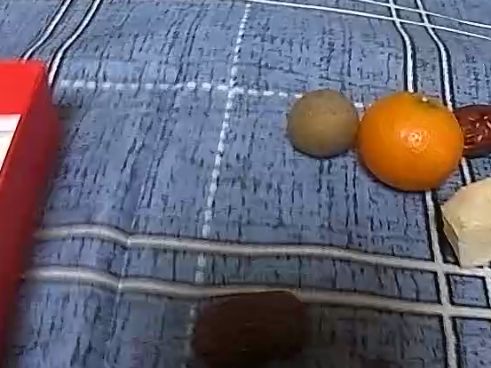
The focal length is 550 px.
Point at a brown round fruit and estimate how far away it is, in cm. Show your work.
Position in the image: (320, 124)
Edge pixels: (289, 114), (356, 131)
Apparent span = √((356 − 289)² + (131 − 114)²) = 69 px
True span ≈ 2.2 cm
Depth = focal length × true span / apparent span = 550 × 2.2 / 69 = 17.5 cm
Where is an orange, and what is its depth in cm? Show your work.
Position in the image: (409, 137)
Edge pixels: (359, 127), (460, 157)
Apparent span = √((460 − 359)² + (157 − 127)²) = 105 px
True span ≈ 3.2 cm
Depth = focal length × true span / apparent span = 550 × 3.2 / 105 = 16.8 cm
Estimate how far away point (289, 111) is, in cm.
17.1
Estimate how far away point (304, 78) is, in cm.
19.8
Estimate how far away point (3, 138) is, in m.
0.160
